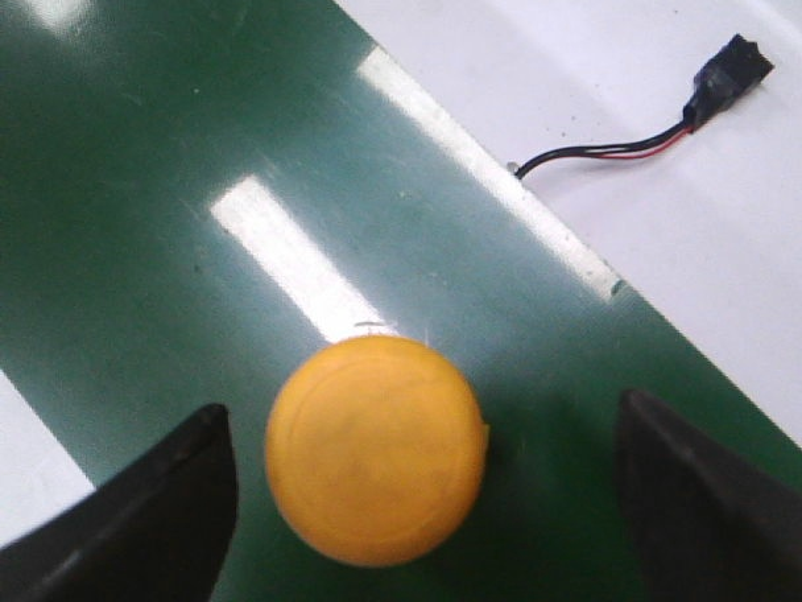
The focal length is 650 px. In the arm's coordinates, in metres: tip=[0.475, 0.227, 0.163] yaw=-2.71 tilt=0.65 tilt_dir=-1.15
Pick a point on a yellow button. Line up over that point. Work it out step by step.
Yellow button: pixel (376, 431)
Spot straight below the gripper: (434, 448)
Gap right in the picture ≈ -0.010 m
Gap up in the picture ≈ 0.003 m
Picture right, in the arm's axes = (cos(yaw), sin(yaw)) = (cos(-2.71), sin(-2.71)) = (-0.908, -0.418)
Picture up, in the arm's axes = (-sin(yaw), cos(yaw)) = (0.418, -0.908)
Move = gap right × picture right + gap up × picture up = -0.010 × (-0.908, -0.418) + 0.003 × (0.418, -0.908) = (0.010, 0.001) m
New position = tip + move = (0.475, 0.227) + (0.010, 0.001) = (0.485, 0.228) m
Length of the move = √(0.010² + 0.001²) = 0.010 m
Lined up before moving (within 0.02 m)? 0.010 < 0.02, so yes
